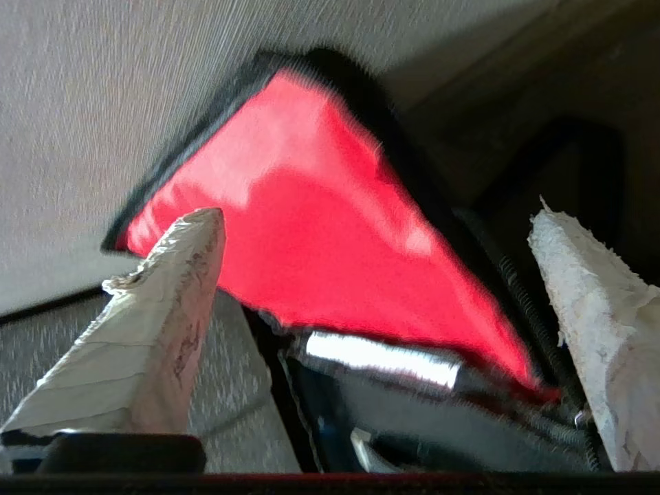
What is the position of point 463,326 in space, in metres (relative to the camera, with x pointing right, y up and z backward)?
(0.059, -0.035, -0.193)

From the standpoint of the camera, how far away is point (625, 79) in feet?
0.833

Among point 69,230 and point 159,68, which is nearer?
point 159,68

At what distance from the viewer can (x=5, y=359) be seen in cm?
58.5

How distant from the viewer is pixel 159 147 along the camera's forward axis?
259 millimetres

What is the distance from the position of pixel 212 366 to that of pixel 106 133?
53.5 centimetres

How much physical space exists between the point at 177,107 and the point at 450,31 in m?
0.153

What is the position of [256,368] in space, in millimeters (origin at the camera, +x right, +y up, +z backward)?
(-119, -197, -723)

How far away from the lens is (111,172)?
0.884 ft

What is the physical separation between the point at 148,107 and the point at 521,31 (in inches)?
8.45

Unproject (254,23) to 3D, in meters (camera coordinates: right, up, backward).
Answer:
(-0.029, 0.087, -0.173)

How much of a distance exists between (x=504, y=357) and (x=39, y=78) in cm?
20.4

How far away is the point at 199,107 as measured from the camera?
0.742ft

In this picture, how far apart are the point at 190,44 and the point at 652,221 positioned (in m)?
0.275

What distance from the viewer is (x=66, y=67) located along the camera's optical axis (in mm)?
158

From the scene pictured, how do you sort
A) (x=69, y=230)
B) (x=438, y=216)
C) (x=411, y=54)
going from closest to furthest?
1. (x=438, y=216)
2. (x=411, y=54)
3. (x=69, y=230)

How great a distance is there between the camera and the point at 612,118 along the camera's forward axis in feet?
0.865

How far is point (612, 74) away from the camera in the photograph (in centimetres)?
25.9

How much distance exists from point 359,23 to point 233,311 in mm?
587

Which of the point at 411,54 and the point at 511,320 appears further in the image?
the point at 411,54

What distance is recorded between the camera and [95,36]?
15.0 cm

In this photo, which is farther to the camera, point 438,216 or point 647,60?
point 647,60

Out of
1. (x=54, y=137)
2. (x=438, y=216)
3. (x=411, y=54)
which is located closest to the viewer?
(x=438, y=216)
